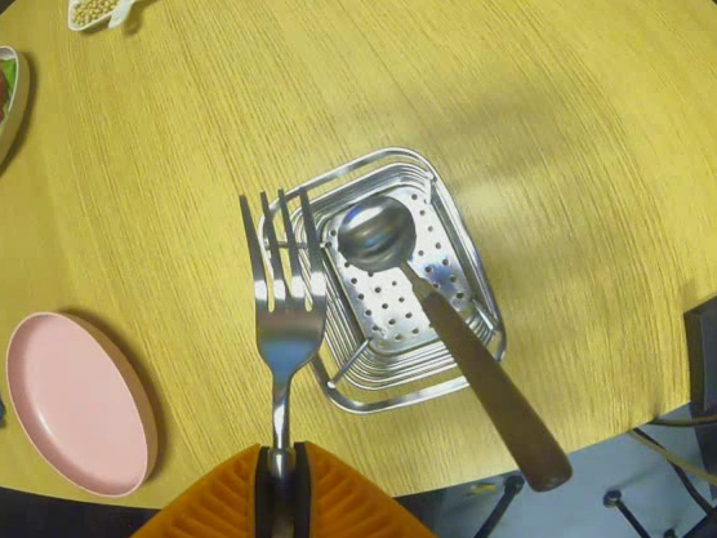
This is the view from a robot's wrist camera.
Give me the range from the camera to the point at (x=535, y=333). (in millimeters)
Roughly 240 mm
Quick one: depth of the point at (x=577, y=280) in millimeters?
Roughly 234 mm
Give the 3D distance separating the point at (x=392, y=316) and the point at (x=439, y=368). (in millimeters)
Roughly 47 mm
I'm wondering how far the point at (x=577, y=280) is from the point at (x=512, y=310). (in millimeters)
Roughly 46 mm
Given 500 mm, is the point at (x=439, y=368) nearer the camera than that? Write 1 for yes and 0 for no.
1
Along the viewing direction, how far away is the point at (x=392, y=316) in millimeters?
Roughly 250 mm
Estimate the camera's range to the point at (x=519, y=103). (in millimeters)
Roughly 237 mm
The point at (x=511, y=275) is how far from the camera in millimeters?
Roughly 243 mm
